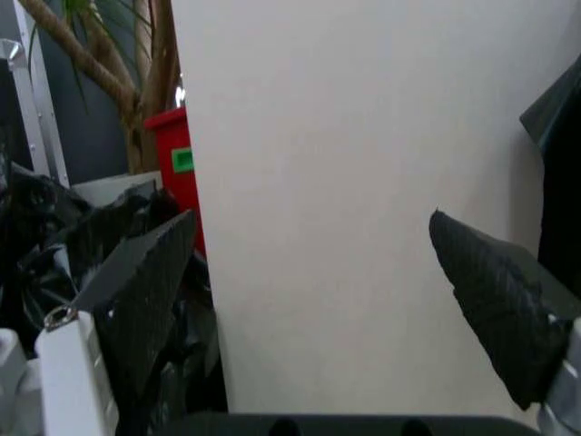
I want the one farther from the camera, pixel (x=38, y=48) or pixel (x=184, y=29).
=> pixel (x=38, y=48)
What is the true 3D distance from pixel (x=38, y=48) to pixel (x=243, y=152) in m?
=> 0.790
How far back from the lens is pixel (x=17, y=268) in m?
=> 0.436
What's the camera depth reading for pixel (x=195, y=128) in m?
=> 0.475
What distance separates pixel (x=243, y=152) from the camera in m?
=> 0.468
